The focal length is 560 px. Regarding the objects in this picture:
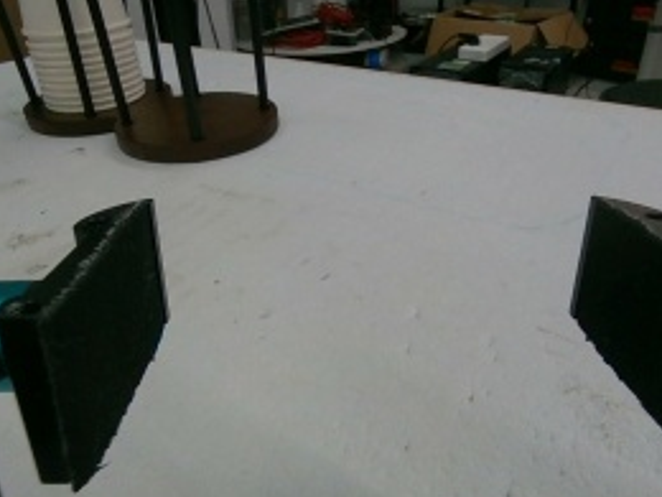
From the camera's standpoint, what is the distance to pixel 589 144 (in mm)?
331

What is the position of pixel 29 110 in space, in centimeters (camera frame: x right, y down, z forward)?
(-21.9, -10.0, 40.0)

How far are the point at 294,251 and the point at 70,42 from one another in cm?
22.7

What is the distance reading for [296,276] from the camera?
0.742ft

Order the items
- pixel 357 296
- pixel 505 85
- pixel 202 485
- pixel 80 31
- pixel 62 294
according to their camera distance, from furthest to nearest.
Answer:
pixel 505 85 → pixel 80 31 → pixel 357 296 → pixel 202 485 → pixel 62 294

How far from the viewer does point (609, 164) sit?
1.001 feet

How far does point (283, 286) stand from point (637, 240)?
0.489 feet

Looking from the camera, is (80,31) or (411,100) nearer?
(80,31)

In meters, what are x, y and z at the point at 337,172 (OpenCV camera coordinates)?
(0.004, -0.043, 0.312)

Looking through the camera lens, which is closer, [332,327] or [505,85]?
[332,327]

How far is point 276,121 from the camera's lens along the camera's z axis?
0.37m

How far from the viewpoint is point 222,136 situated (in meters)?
0.34

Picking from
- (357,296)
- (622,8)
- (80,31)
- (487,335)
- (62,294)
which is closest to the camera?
(62,294)

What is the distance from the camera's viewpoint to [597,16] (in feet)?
8.09

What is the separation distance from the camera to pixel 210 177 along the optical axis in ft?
1.02

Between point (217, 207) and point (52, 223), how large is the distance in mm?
83

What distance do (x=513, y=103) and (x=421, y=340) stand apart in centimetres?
26.8

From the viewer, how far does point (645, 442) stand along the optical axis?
5.99 inches

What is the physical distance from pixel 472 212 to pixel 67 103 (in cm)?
29.0

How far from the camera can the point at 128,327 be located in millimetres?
90

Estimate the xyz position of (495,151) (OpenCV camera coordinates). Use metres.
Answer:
(0.096, -0.056, 0.325)

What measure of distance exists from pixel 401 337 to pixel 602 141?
0.22 meters

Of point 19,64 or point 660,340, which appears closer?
point 660,340
